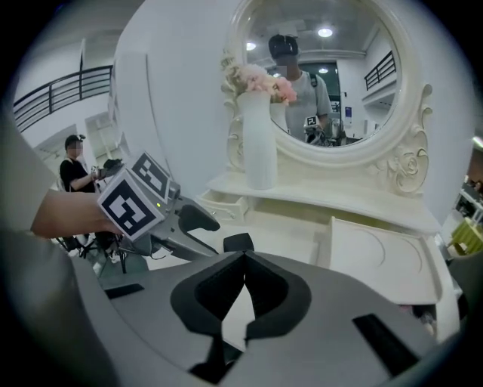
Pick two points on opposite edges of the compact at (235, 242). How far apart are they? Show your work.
Actual size ≈ 6.6 cm
Edge pixels: (223, 242), (252, 242)
Apparent size = 252 - 223 = 29 px
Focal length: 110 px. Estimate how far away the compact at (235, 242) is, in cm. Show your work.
Distance from the camera = focal length * actual size / apparent size = 110 * 6.6 / 29 = 25.0 cm
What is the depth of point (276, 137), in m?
0.291
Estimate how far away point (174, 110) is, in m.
0.487
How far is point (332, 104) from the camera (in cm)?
21.8
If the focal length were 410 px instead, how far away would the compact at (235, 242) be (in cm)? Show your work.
Distance from the camera = focal length * actual size / apparent size = 410 * 6.6 / 29 = 93.3 cm
